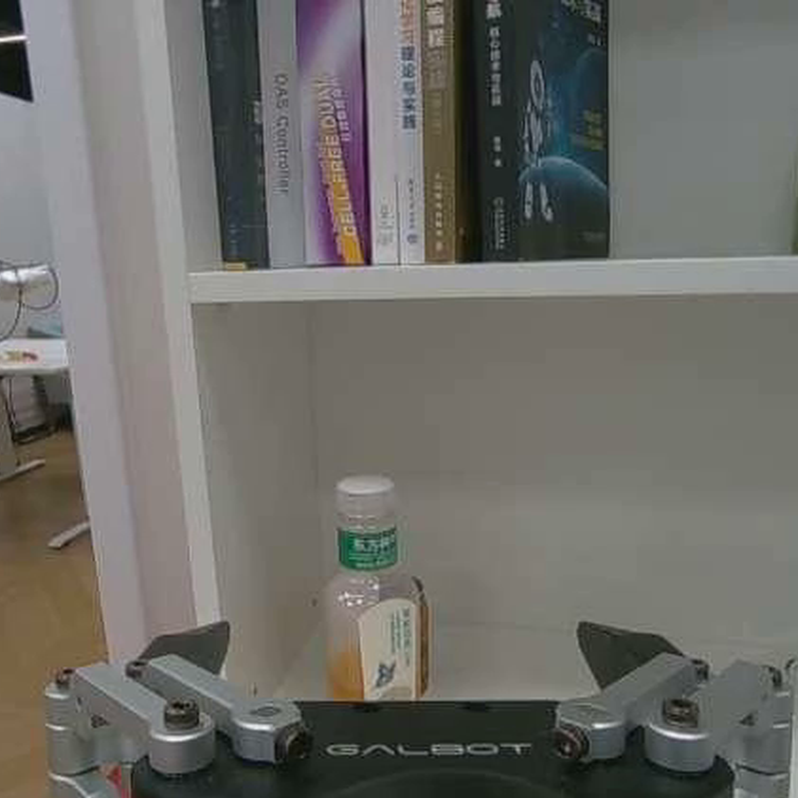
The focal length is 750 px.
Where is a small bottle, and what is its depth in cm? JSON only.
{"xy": [374, 605], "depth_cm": 49.8}
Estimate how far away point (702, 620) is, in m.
0.67
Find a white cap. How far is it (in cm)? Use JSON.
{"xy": [366, 497], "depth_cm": 49.2}
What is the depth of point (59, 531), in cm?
323.8
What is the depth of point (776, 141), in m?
0.56
